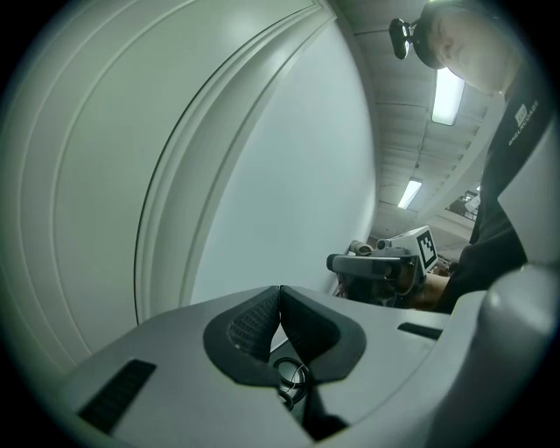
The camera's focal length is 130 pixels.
camera-to-point at (x=171, y=229) distance - 19.2 centimetres
the point at (x=346, y=286) / the point at (x=197, y=218) distance - 28.1 centimetres
further back: the point at (x=346, y=286) or the point at (x=232, y=200) - The point at (x=232, y=200)
estimated 3D distance, the point at (x=232, y=200) to the point at (x=402, y=246) - 32.9 centimetres
the point at (x=200, y=130)–the point at (x=290, y=152) distance - 22.9 centimetres
more distant: the point at (x=197, y=218) or the point at (x=290, y=152) - The point at (x=290, y=152)
